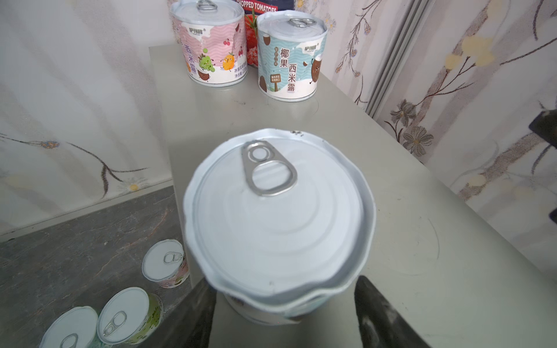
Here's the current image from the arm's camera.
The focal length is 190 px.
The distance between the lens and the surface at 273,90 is 22.2 centimeters.
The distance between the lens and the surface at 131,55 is 36.5 centimeters.
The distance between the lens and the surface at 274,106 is 22.1 centimeters.
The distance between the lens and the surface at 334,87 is 25.5 centimeters.
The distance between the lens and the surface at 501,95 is 48.8 centimeters.
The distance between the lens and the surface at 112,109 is 40.6 centimeters.
